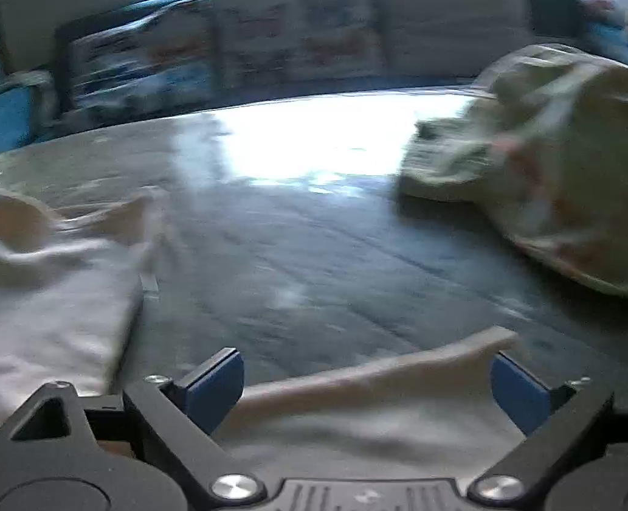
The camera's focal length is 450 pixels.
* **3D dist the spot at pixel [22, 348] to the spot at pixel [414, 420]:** 24 centimeters
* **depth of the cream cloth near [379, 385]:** 20 centimeters
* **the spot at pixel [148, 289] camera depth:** 28 centimeters
